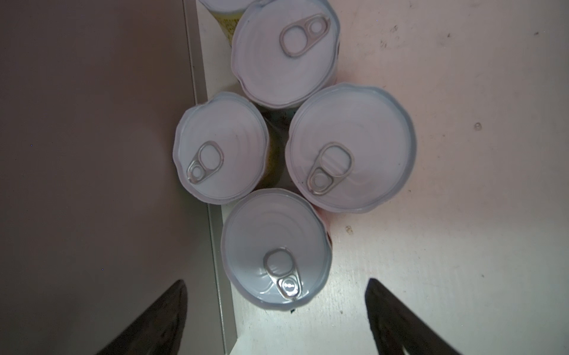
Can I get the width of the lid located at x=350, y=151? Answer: About 7.3 cm
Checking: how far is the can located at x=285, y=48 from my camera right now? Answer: About 13.2 cm
